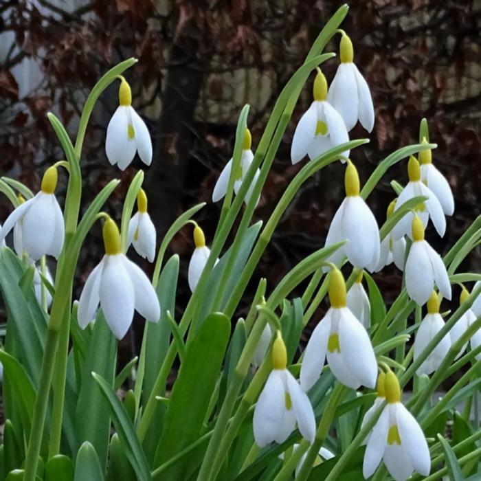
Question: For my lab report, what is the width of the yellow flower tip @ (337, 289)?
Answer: 5 millimetres wide.

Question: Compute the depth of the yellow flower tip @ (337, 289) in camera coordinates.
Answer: 372 millimetres from the camera.

